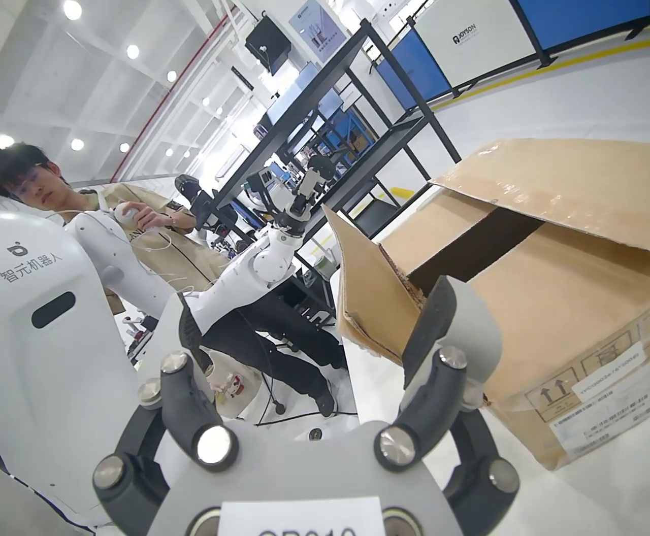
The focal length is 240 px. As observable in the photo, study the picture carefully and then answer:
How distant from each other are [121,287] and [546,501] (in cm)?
76.9

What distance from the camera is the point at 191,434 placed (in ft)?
0.206

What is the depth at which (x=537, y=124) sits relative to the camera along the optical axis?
1.513m

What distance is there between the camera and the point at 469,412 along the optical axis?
79mm

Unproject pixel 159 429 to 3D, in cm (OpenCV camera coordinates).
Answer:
(-4.7, 4.7, 7.5)

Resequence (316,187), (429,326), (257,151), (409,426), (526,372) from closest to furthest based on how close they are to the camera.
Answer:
1. (409,426)
2. (429,326)
3. (526,372)
4. (316,187)
5. (257,151)

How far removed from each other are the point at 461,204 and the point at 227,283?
0.507 meters

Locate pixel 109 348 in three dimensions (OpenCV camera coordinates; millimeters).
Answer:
(-312, 115, 373)

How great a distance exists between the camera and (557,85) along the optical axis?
5.238 ft

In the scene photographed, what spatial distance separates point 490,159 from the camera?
0.309 metres

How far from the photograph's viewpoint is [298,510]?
55mm

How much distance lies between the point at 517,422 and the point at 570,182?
200 millimetres

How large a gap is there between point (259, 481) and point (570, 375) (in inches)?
7.59

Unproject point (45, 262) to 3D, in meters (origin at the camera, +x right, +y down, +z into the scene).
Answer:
(-0.342, -0.015, 0.300)

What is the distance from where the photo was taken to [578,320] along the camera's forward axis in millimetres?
149

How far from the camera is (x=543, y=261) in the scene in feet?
0.634

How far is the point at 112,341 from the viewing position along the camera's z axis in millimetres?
381

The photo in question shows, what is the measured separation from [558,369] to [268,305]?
3.124ft

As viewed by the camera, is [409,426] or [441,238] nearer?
[409,426]

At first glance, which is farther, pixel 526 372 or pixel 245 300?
pixel 245 300

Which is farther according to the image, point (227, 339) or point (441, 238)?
point (227, 339)

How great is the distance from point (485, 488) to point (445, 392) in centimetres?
2.7

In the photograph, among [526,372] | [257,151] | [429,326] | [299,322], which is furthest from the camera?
[299,322]
